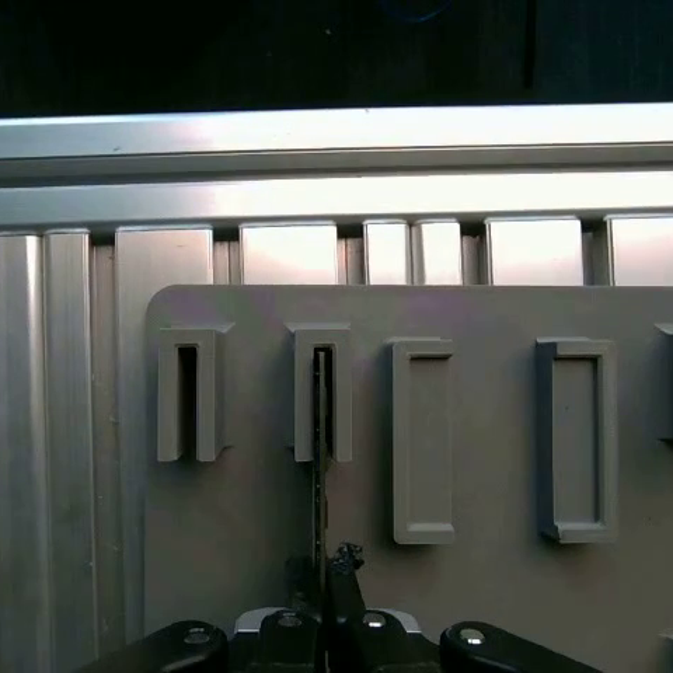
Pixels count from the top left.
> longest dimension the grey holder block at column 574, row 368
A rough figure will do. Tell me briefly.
Maybe 58 millimetres.
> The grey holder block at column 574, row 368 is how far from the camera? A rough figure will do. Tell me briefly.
162 millimetres or so.
